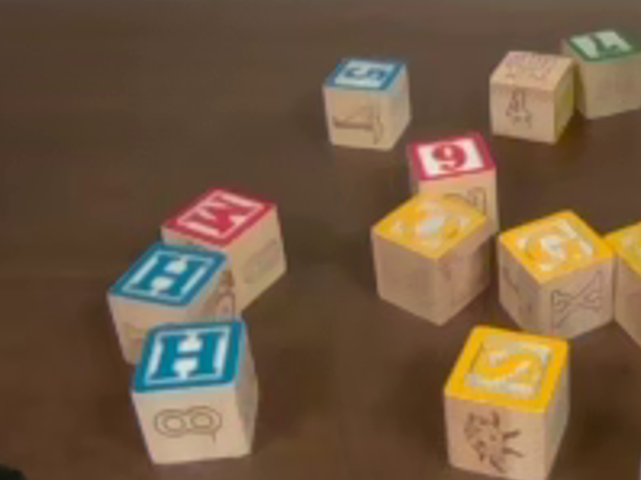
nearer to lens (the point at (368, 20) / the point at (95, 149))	The point at (95, 149)
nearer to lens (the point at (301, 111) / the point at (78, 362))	The point at (78, 362)
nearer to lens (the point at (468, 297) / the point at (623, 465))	The point at (623, 465)
